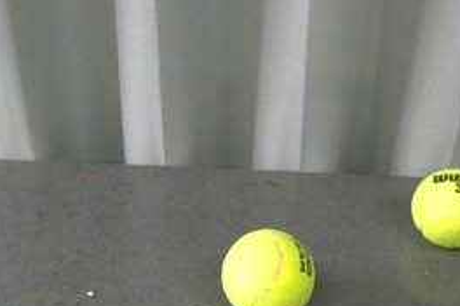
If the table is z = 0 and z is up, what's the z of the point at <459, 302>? It's 0.0 centimetres up.
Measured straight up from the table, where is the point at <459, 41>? Its height is 14.8 centimetres.
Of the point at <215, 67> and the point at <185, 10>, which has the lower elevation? It's the point at <215, 67>.
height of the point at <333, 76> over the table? Its height is 10.5 centimetres.
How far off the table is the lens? It's 33.8 centimetres up.
